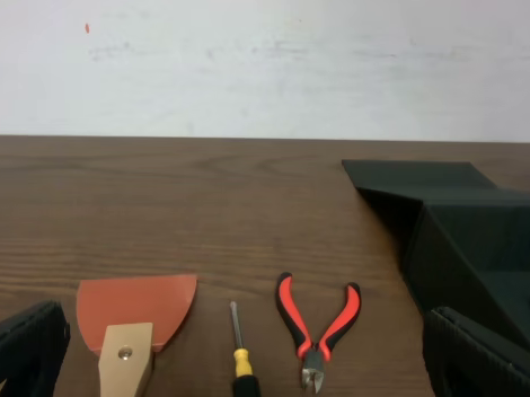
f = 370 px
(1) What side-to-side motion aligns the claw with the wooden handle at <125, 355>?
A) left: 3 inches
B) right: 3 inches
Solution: A
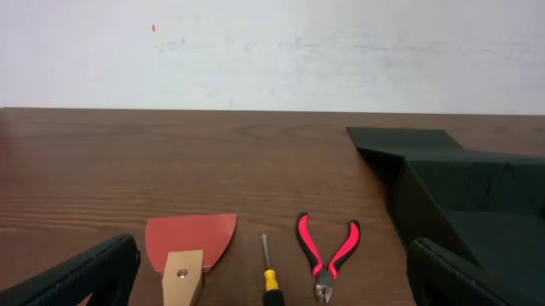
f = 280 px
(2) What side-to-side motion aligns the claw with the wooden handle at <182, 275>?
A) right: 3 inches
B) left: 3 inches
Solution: B
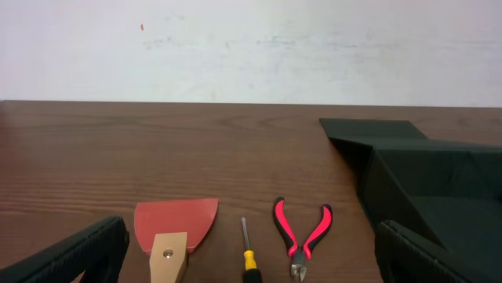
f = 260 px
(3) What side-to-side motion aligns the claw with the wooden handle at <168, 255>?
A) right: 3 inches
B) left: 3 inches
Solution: B
